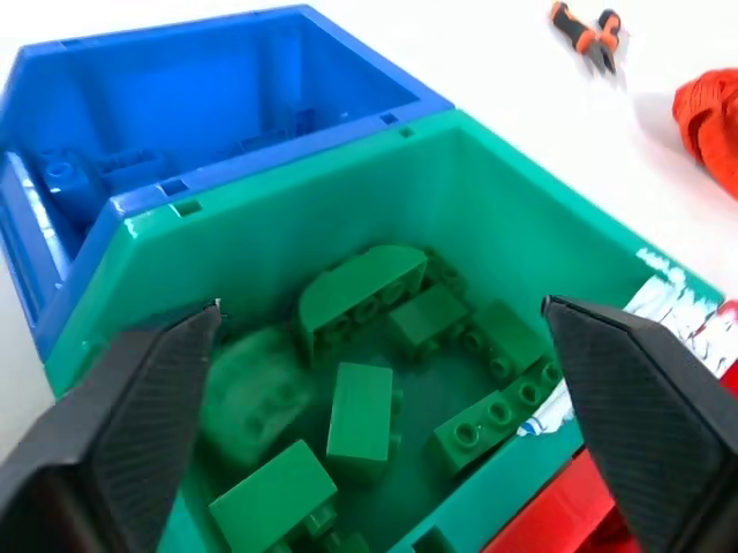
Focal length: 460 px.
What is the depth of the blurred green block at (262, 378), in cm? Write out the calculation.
Physical size: about 4.7 cm
Edges: (208, 441), (293, 344)
Size in pixels = sqrt((293 - 208)^2 + (441 - 344)^2) = 129 px
Depth = focal length * physical size / size in pixels = 460 * 4.7 / 129 = 16.8 cm
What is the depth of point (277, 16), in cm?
23.7
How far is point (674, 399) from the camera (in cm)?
6.2
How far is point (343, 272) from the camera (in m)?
0.19
